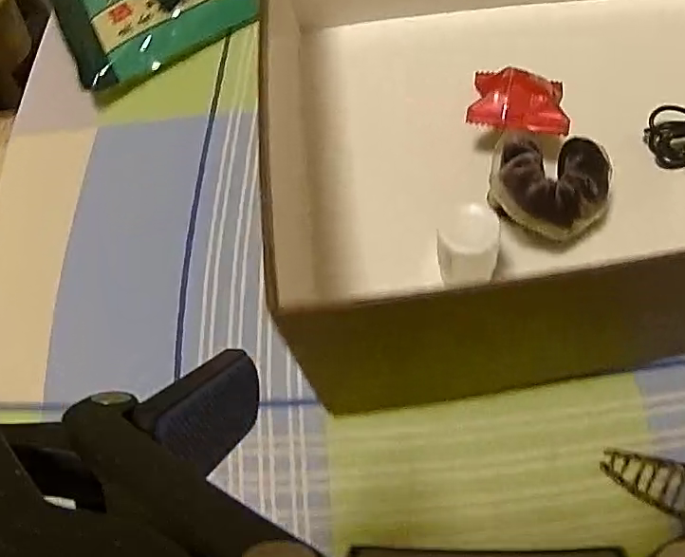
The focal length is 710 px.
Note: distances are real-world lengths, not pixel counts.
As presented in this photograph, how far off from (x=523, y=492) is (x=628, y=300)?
110mm

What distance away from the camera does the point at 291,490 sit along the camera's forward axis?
12.28 inches

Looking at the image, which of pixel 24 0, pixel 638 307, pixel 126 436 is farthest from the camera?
pixel 24 0

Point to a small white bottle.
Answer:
[468,241]

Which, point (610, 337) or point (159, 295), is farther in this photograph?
point (159, 295)

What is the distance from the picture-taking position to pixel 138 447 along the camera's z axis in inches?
3.56

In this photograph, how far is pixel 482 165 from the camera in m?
0.37

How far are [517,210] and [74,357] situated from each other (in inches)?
9.29

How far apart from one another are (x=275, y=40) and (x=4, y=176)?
0.697 ft

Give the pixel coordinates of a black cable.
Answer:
(667,137)

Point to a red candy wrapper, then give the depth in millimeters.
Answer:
(515, 99), 343 millimeters

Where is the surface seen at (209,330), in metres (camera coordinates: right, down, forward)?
(-0.067, 0.027, 0.351)

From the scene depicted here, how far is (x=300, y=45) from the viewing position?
424mm

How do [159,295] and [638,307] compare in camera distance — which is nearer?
[638,307]

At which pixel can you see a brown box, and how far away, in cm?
(596,331), 25.8 cm

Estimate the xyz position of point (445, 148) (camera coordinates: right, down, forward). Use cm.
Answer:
(5.5, -7.1, 37.9)

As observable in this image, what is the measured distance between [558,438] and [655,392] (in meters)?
0.05

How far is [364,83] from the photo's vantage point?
406 mm

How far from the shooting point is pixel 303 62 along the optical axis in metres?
0.42

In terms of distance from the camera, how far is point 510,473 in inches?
11.92

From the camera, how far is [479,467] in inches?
12.03

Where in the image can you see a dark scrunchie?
(549, 189)
